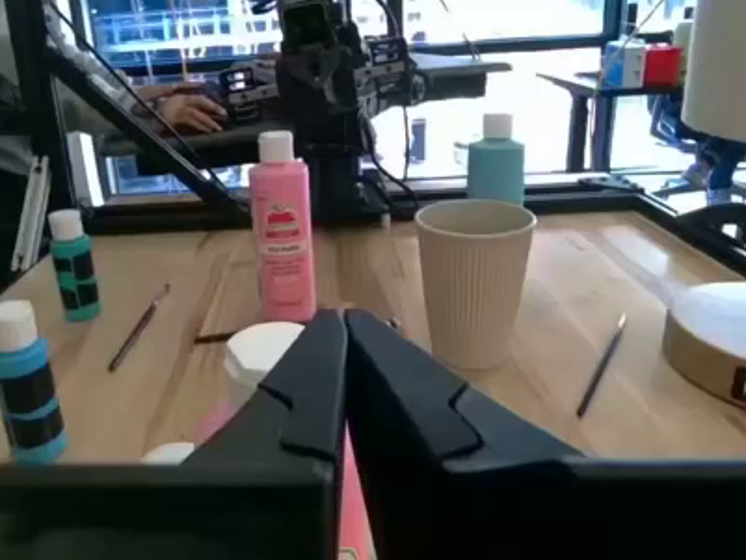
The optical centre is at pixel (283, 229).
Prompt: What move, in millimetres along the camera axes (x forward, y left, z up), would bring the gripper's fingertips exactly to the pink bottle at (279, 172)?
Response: (369, 23, 62)

